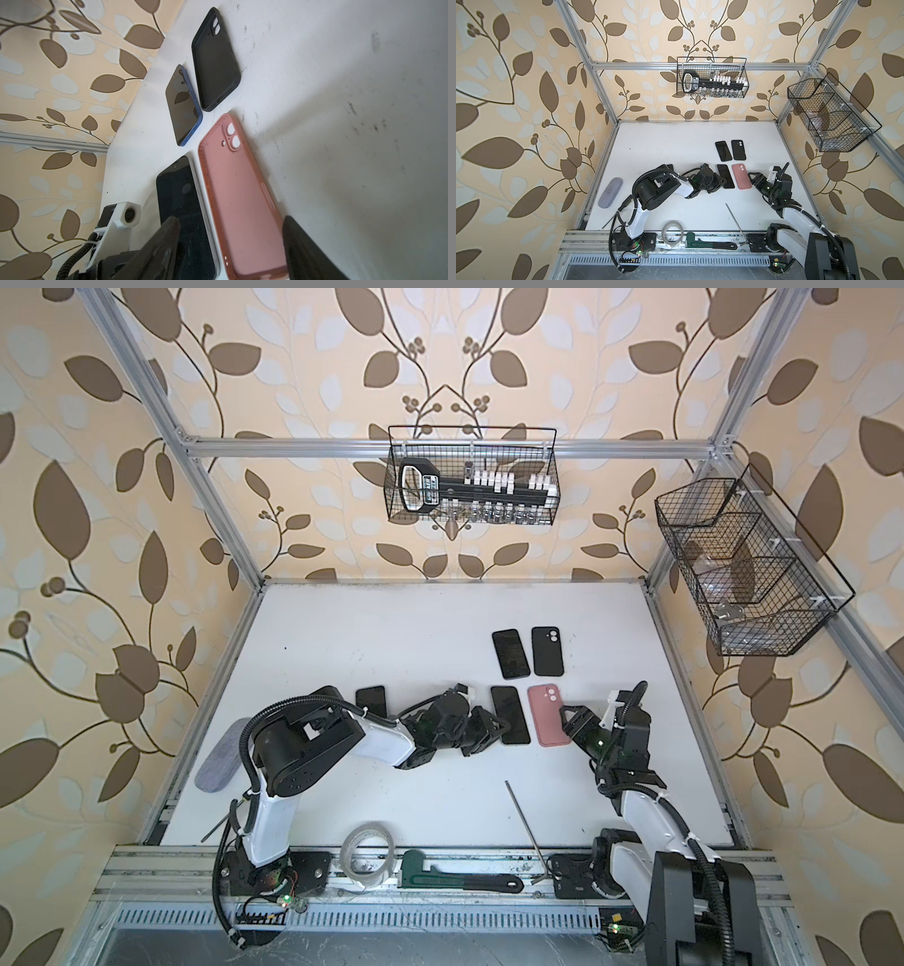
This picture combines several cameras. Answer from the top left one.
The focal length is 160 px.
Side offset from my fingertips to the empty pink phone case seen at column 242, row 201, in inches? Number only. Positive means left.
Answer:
-0.6
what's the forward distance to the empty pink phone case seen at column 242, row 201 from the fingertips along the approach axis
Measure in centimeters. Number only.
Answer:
5.3
